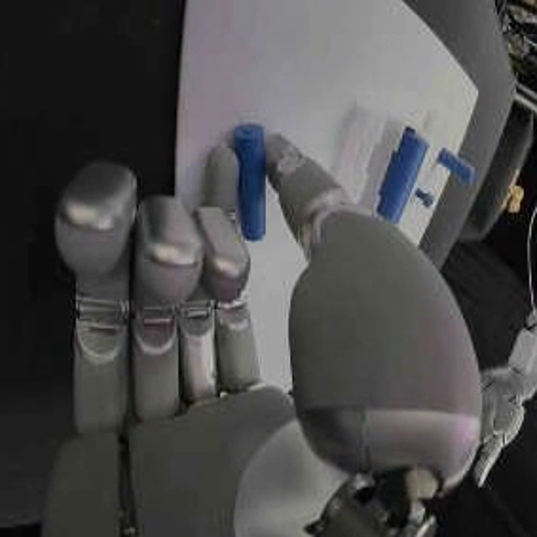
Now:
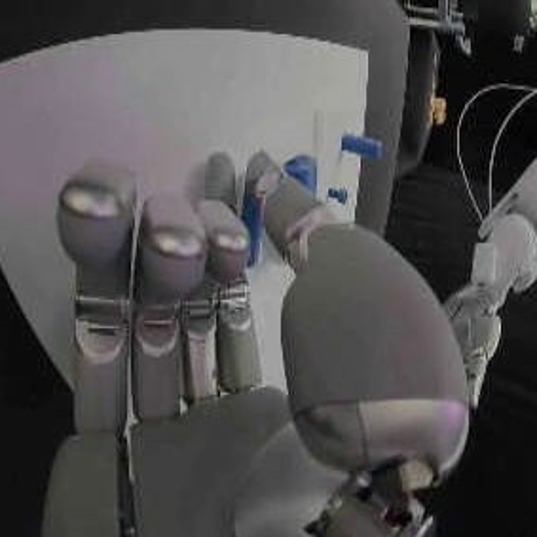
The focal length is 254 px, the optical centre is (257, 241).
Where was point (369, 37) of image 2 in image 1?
[482, 78]
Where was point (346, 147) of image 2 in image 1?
[441, 158]
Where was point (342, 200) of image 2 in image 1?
[426, 203]
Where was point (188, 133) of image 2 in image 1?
[344, 47]
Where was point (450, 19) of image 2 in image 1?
out of view
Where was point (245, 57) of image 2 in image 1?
[396, 21]
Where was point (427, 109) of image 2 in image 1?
[506, 190]
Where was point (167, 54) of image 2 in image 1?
out of view
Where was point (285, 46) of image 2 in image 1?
[424, 34]
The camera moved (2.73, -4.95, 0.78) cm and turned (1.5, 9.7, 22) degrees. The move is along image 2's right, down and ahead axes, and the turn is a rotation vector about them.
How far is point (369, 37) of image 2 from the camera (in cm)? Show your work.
In image 1: (482, 78)
Lens distortion: too large to triangulate
Depth by eye ~ 29.0 cm
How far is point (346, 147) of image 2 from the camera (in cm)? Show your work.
In image 1: (441, 158)
Lens distortion: too large to triangulate
Depth by eye ~ 25.7 cm
